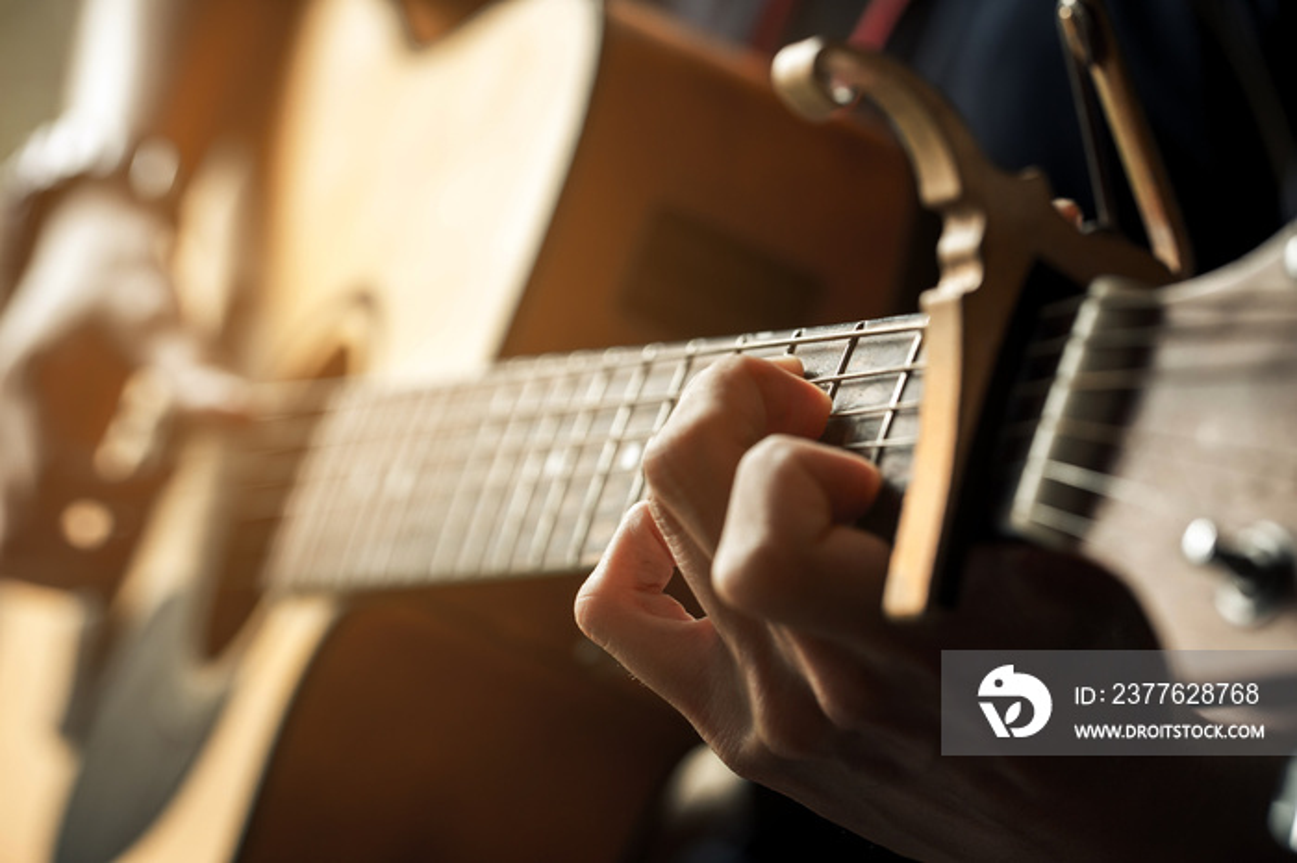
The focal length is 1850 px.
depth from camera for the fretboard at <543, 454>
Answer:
Approximately 63.7 centimetres.
